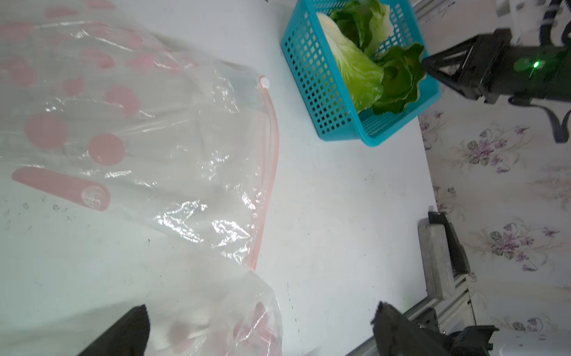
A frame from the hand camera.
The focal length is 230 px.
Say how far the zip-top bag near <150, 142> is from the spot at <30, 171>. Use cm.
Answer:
11.2
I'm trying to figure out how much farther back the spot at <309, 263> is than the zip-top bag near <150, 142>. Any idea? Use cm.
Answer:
12.0
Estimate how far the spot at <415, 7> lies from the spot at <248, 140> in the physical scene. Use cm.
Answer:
72.9
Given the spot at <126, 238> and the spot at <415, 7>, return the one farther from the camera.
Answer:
spot at <415, 7>
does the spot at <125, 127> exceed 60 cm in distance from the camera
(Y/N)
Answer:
N.
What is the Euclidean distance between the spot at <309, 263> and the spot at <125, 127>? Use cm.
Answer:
32.4
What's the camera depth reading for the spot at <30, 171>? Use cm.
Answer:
20.4
